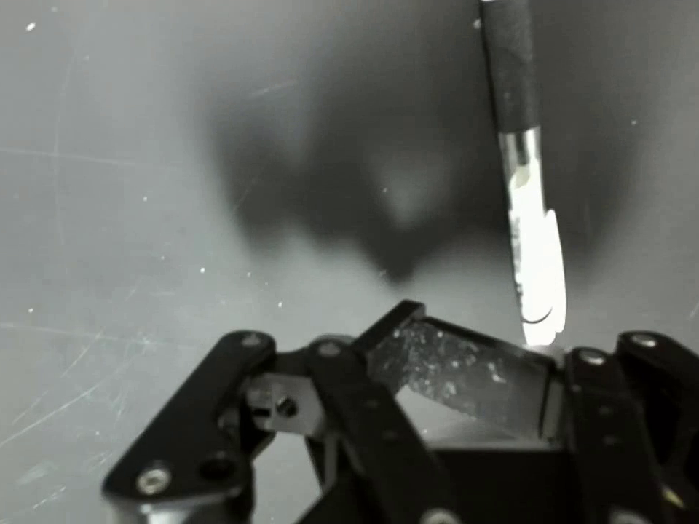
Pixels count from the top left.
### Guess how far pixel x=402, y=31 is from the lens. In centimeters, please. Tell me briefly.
Seen from the camera, pixel x=402, y=31 lies at a depth of 14.7 cm.

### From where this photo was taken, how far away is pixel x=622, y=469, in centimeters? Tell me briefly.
Pixel x=622, y=469 is at a depth of 8.3 cm.

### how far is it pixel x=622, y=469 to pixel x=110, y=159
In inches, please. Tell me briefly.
A straight line from pixel x=622, y=469 to pixel x=110, y=159 would be 5.9 in long.

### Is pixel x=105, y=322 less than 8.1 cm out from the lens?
no

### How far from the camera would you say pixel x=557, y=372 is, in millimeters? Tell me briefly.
The estimated depth of pixel x=557, y=372 from the camera is 126 mm.

